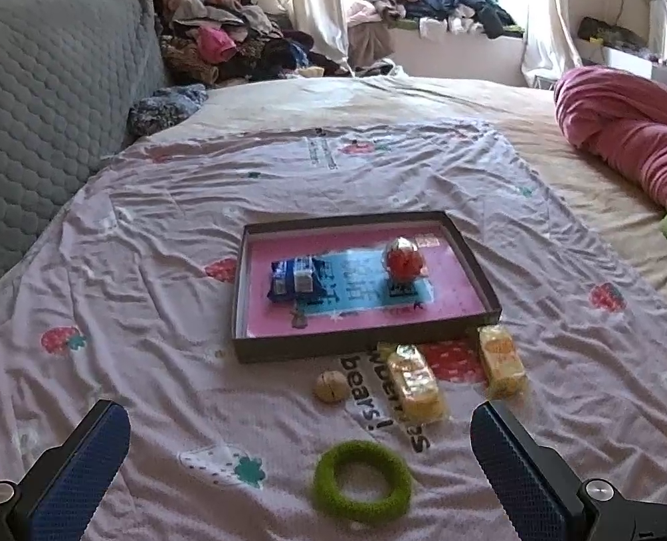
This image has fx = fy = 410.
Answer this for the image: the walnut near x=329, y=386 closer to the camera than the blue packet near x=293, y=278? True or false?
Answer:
true
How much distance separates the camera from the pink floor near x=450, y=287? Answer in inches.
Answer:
20.3 in
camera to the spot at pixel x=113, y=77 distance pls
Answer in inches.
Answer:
42.9 in
